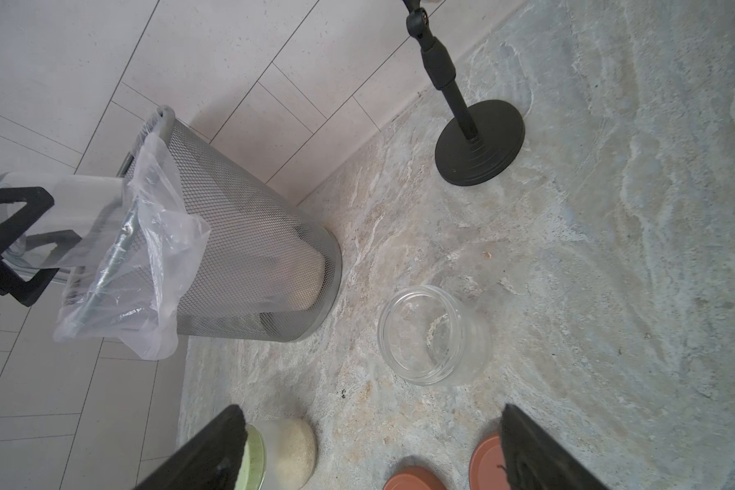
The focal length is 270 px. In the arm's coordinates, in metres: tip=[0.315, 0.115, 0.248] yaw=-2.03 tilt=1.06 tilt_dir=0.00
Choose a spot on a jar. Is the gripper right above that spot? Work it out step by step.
Jar: pixel (433, 335)
Where the gripper would land: (522, 406)
Offset right in the picture: about -0.082 m
Offset up in the picture: about 0.070 m
Picture right, in the arm's axes = (cos(yaw), sin(yaw)) = (cos(-2.03), sin(-2.03)) = (-0.443, -0.896)
Picture up, in the arm's axes = (-sin(yaw), cos(yaw)) = (0.896, -0.443)
Move = offset right * picture right + offset up * picture up = -0.082 * (-0.443, -0.896) + 0.070 * (0.896, -0.443) = (0.099, 0.042) m
Target = tip + move = (0.315, 0.115) + (0.099, 0.042) = (0.414, 0.157) m
Length of the move = sqrt(0.099^2 + 0.042^2) = 0.108 m
Lined up (within 0.02 m)? 0.108 >= 0.02, so no
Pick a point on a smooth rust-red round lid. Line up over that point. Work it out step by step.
Smooth rust-red round lid: pixel (487, 463)
Where the gripper would land: (522, 406)
Offset right in the picture: about -0.037 m
Offset up in the picture: about -0.045 m
Picture right, in the arm's axes = (cos(yaw), sin(yaw)) = (cos(-2.03), sin(-2.03)) = (-0.443, -0.896)
Picture up, in the arm's axes = (-sin(yaw), cos(yaw)) = (0.896, -0.443)
Move = offset right * picture right + offset up * picture up = -0.037 * (-0.443, -0.896) + (-0.045) * (0.896, -0.443) = (-0.024, 0.053) m
Target = tip + move = (0.315, 0.115) + (-0.024, 0.053) = (0.291, 0.168) m
Length of the move = sqrt((-0.024)^2 + 0.053^2) = 0.058 m
Lined up already (within 0.02 m)? 0.058 >= 0.02, so no
